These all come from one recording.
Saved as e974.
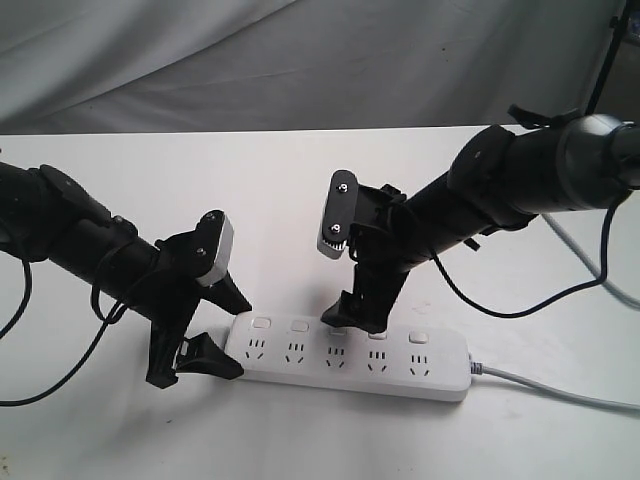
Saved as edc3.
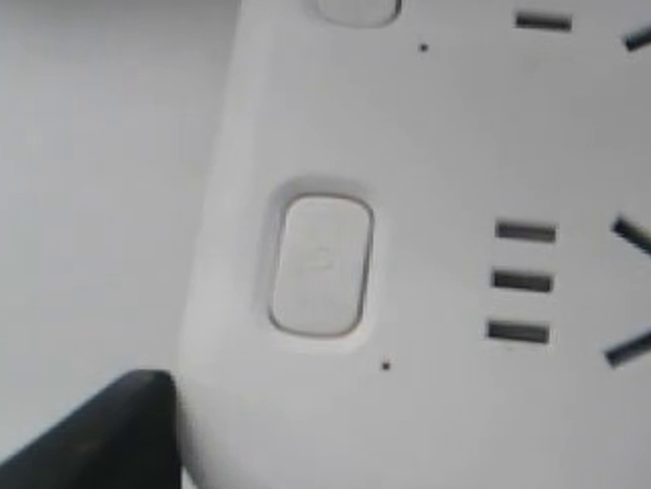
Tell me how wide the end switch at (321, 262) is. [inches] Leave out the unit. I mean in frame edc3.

0.4

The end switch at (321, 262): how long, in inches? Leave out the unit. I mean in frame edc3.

0.6

